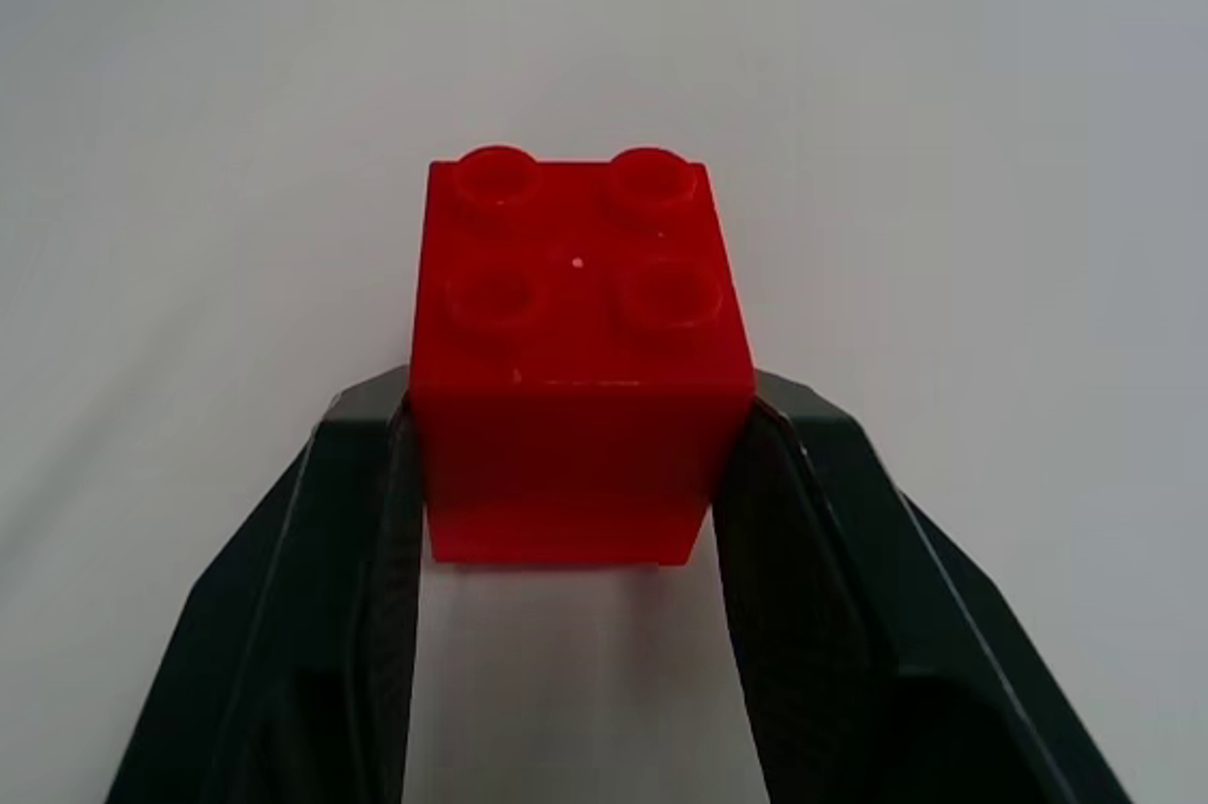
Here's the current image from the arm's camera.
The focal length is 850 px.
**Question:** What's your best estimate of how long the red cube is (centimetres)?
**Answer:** 4.6 centimeters.

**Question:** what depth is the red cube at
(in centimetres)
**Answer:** 7.7 centimeters.

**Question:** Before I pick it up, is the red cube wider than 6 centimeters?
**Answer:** No.

